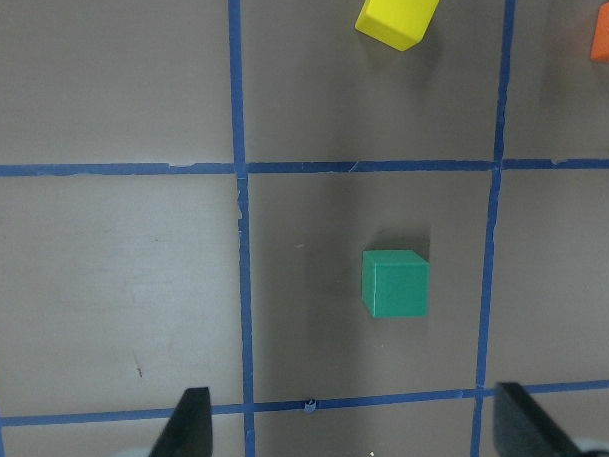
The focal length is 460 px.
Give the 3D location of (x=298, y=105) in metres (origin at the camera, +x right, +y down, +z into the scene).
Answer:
(-0.005, -0.109, 0.411)

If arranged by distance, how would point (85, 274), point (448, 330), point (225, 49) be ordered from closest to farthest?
point (225, 49)
point (85, 274)
point (448, 330)

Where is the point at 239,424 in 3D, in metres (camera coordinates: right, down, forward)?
(-0.065, 0.197, 0.467)

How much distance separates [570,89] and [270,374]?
39.6cm

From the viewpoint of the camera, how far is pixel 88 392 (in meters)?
0.446

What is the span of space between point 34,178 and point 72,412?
8.86 inches

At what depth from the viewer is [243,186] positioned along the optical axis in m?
0.421

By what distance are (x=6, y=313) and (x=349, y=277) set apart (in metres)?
0.316

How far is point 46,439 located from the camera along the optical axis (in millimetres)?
452

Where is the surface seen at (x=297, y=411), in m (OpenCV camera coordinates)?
(-0.007, 0.185, 0.470)

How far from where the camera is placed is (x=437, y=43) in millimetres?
411

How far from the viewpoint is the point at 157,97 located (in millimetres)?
400

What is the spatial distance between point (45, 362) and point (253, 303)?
20.1cm

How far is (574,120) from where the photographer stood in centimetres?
43.6

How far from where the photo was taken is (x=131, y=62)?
1.288 feet

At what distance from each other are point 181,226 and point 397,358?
0.819 feet

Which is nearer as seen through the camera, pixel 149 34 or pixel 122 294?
pixel 149 34

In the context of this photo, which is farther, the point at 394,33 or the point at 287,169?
the point at 287,169

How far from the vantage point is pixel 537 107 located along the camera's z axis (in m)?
0.430

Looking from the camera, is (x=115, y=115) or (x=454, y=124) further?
(x=454, y=124)

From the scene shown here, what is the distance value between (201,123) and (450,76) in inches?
8.94

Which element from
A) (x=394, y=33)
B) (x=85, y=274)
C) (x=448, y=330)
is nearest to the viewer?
(x=394, y=33)

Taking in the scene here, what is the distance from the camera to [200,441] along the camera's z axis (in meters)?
0.133
